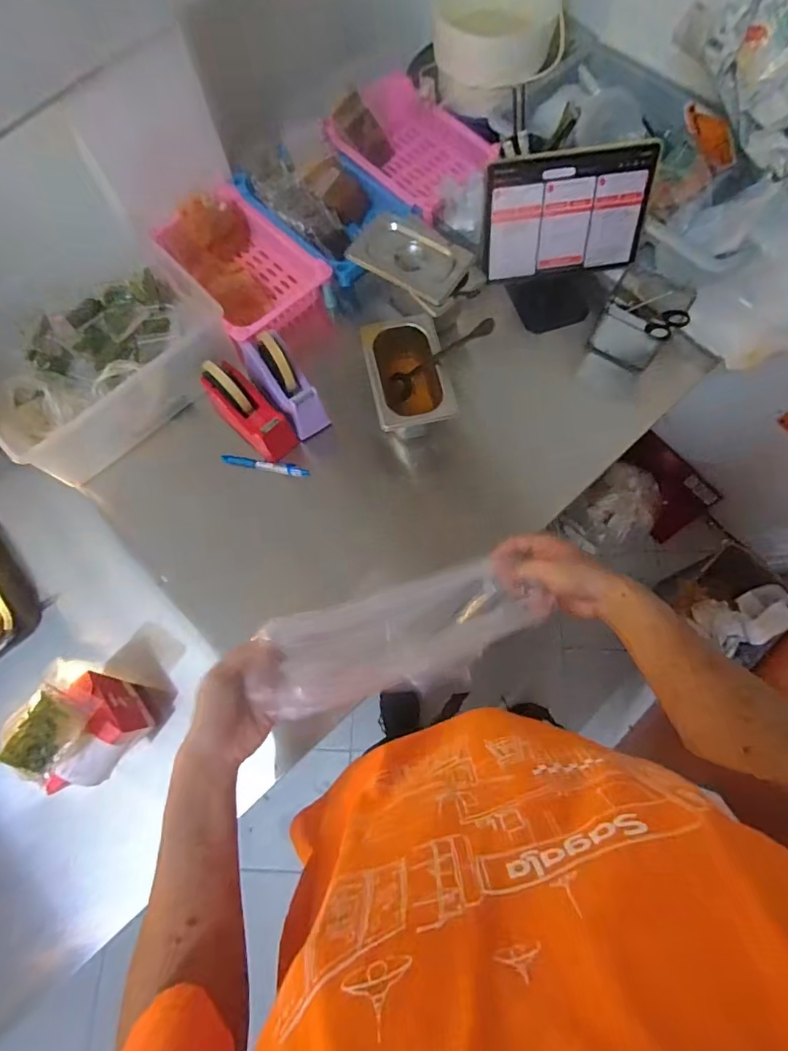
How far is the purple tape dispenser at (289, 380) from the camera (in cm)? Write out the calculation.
Endpoints: (252, 338), (319, 434)
Physical span: about 17.7 cm
Apparent span = sqrt((319 - 252)^2 + (434 - 338)^2) = 117 px
Focal length: about 510 px
Depth = focal length * physical span / apparent span = 510 * 17.7 / 117 = 77.2 cm
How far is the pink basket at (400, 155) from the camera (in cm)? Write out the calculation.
Endpoints: (349, 95), (461, 183)
Physical span: about 25.9 cm
Apparent span = sqrt((461 - 349)^2 + (183 - 95)^2) = 142 px
Depth = focal length * physical span / apparent span = 510 * 25.9 / 142 = 93.0 cm
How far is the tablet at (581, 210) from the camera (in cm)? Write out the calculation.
Endpoints: (483, 221), (648, 202)
Physical span: about 24.8 cm
Apparent span = sqrt((648 - 483)^2 + (221 - 202)^2) = 166 px
Depth = focal length * physical span / apparent span = 510 * 24.8 / 166 = 76.2 cm
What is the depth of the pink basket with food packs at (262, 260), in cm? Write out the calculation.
Endpoints: (213, 191), (308, 309)
Physical span: about 26.5 cm
Apparent span = sqrt((308 - 213)^2 + (309 - 191)^2) = 151 px
Depth = focal length * physical span / apparent span = 510 * 26.5 / 151 = 89.5 cm
